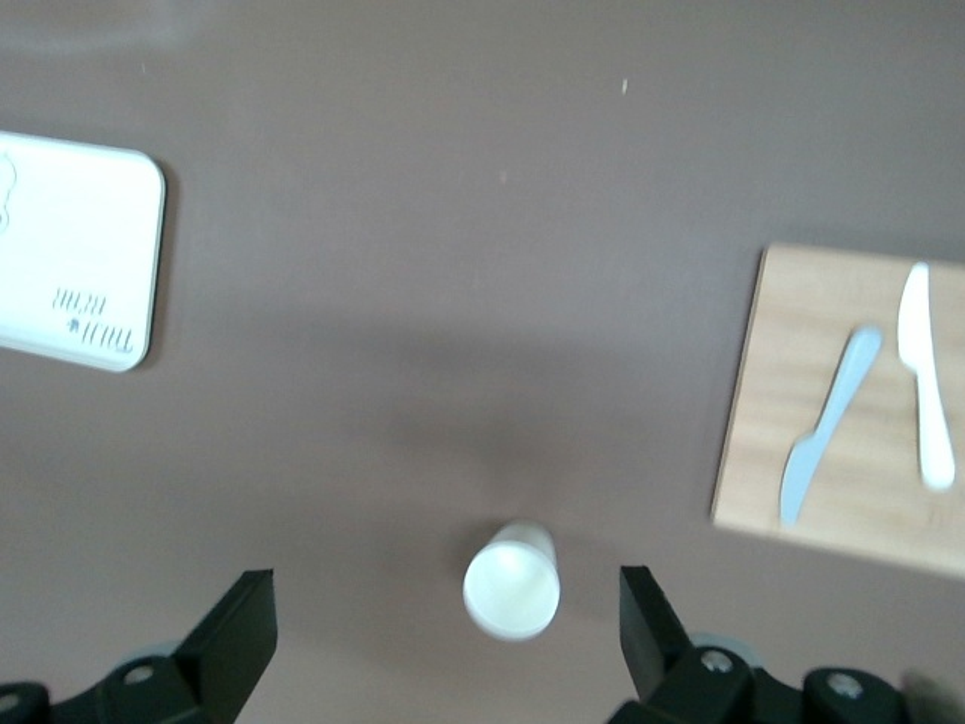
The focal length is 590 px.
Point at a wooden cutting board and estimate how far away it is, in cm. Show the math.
Location: (869, 506)
Edges: (837, 549), (892, 257)
Size in pixels = sqrt((892 - 837)**2 + (549 - 257)**2) = 297 px
True size ~ 24.3 cm
Depth = focal length * true size / size in pixels = 590 * 24.3 / 297 = 48.3 cm
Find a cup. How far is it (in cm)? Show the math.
Location: (510, 584)
Edges: (465, 580), (558, 580)
Size in pixels = 558 - 465 = 93 px
True size ~ 7.5 cm
Depth = focal length * true size / size in pixels = 590 * 7.5 / 93 = 47.6 cm
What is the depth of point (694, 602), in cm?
51.8
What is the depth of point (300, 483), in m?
0.582
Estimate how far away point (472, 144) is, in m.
0.525
